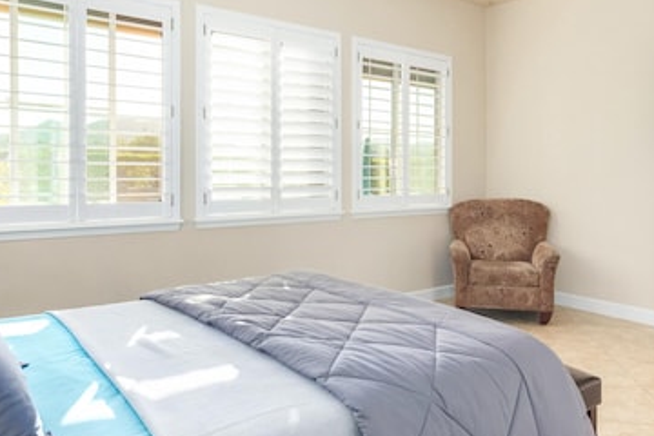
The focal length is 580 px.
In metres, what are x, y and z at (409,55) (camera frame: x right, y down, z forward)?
(0.73, -1.42, 4.98)

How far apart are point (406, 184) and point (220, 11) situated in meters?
2.11

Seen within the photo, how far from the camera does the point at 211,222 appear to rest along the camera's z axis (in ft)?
12.9

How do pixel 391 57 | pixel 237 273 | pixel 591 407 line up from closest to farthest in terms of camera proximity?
pixel 591 407, pixel 237 273, pixel 391 57

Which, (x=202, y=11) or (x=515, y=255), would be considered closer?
(x=202, y=11)

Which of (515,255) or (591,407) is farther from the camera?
(515,255)

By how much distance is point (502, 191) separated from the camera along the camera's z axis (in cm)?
550

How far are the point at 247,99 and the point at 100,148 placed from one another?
105 cm

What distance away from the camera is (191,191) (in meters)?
3.86

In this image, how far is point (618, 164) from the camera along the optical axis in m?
4.56

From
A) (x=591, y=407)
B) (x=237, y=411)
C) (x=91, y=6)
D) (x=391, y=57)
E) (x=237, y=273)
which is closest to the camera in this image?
(x=237, y=411)

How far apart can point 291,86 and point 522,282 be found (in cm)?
231

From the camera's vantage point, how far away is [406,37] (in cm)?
494

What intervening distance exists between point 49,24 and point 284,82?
1.55m

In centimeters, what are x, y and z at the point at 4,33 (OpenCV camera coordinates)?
(-172, -99, 318)

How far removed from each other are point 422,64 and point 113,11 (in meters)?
2.65

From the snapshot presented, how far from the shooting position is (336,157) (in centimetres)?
453

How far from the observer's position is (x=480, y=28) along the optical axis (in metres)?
5.52

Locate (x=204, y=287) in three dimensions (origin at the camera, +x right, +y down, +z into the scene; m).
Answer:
(-0.52, 0.30, 2.54)

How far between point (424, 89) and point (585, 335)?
8.01ft

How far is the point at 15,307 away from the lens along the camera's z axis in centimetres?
330

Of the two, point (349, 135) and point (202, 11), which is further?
point (349, 135)

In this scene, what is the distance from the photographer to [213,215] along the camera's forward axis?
396 centimetres
